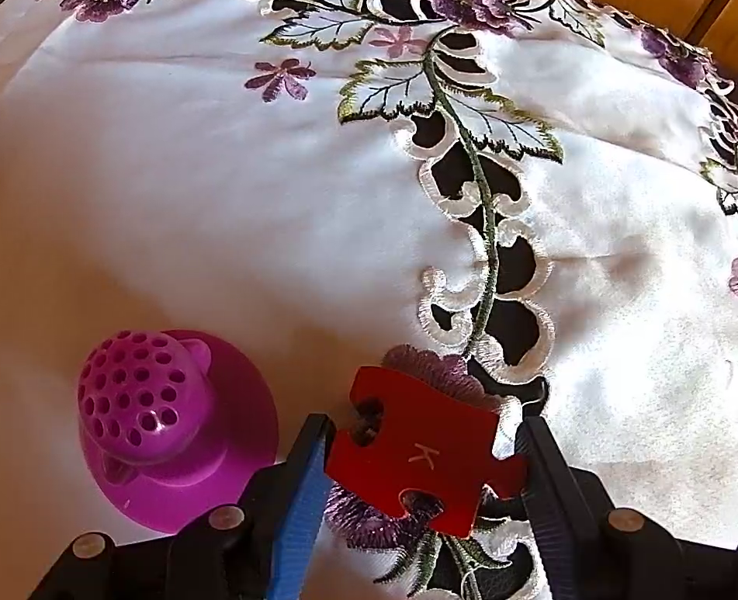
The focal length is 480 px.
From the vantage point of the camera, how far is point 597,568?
6.5 cm

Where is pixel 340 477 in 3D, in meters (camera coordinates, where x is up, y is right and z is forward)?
(-0.042, -0.007, 0.107)

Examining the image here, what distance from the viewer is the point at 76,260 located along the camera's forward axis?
0.440 feet

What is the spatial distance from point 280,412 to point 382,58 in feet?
0.503

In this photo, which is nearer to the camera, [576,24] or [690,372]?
[690,372]

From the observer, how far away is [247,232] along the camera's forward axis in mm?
148

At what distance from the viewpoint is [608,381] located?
0.140 metres

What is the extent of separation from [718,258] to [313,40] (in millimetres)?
208

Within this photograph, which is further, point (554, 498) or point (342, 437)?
point (342, 437)

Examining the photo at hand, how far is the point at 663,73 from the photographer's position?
0.230m

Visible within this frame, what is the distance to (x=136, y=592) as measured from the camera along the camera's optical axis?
66 mm

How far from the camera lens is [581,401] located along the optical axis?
0.444 ft

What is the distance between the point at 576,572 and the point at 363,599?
0.061 meters

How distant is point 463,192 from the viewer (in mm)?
165

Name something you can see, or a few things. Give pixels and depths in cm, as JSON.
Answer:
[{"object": "embroidered cloth", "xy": [203, 194], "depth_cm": 15.1}]

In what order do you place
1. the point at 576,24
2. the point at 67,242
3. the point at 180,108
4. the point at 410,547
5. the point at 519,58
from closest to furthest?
the point at 410,547
the point at 67,242
the point at 180,108
the point at 519,58
the point at 576,24

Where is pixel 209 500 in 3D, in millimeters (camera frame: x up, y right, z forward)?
(-51, -42, 110)

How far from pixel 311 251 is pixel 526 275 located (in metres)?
0.071
